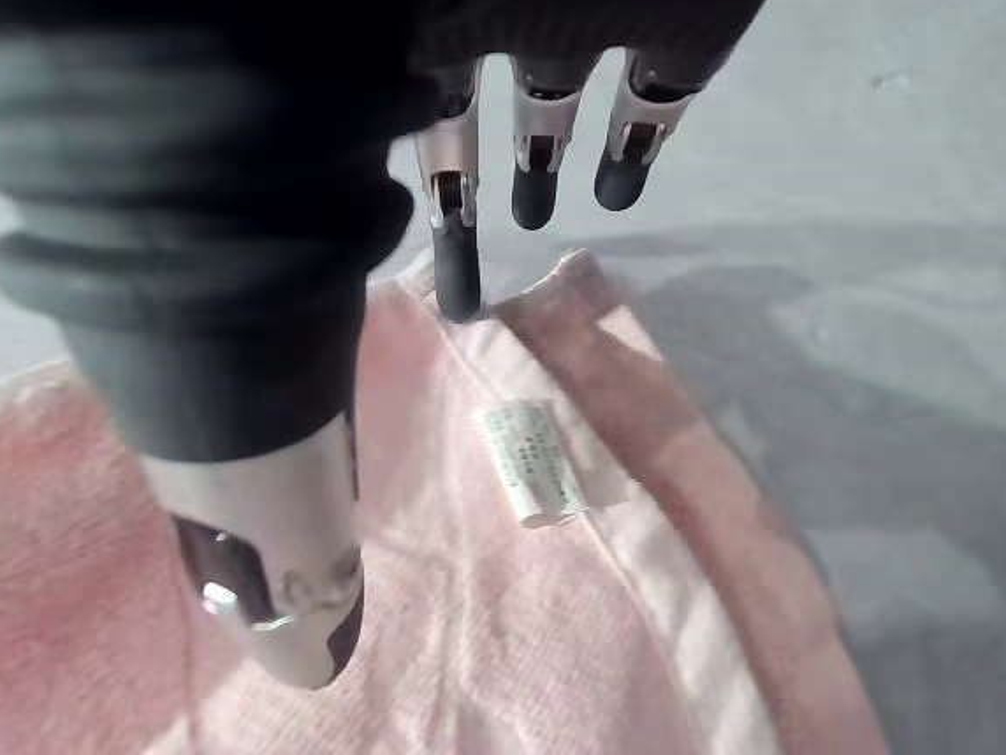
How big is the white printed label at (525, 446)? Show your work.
Real size ≈ 4.1 cm
Edge pixels: (508, 402), (553, 517)
Size in pixels = √((553 - 508)² + (517 - 402)²) = 123 px
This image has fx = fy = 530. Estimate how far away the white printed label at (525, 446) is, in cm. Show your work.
Distance from the camera = focal length × real size / size in pixels = 530 × 4.1 / 123 = 17.7 cm
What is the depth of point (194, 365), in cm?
5.4
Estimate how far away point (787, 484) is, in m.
0.206
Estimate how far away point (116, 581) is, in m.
0.146
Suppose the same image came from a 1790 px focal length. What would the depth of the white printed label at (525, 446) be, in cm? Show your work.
Distance from the camera = focal length × real size / size in pixels = 1790 × 4.1 / 123 = 59.7 cm
